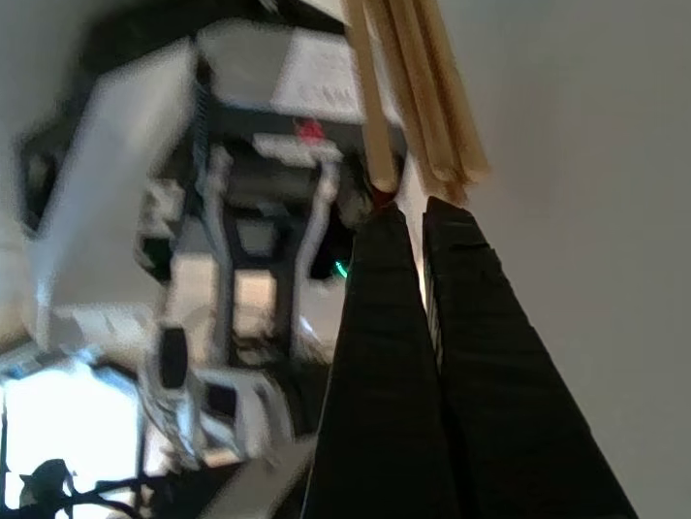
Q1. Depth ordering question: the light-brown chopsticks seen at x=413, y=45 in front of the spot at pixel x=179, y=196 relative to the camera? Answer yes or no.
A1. yes

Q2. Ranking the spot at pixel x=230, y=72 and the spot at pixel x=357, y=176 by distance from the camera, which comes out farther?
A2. the spot at pixel x=357, y=176

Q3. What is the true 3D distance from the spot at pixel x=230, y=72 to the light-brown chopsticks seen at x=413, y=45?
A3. about 17.8 inches

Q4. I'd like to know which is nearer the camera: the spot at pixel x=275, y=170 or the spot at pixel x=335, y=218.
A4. the spot at pixel x=275, y=170

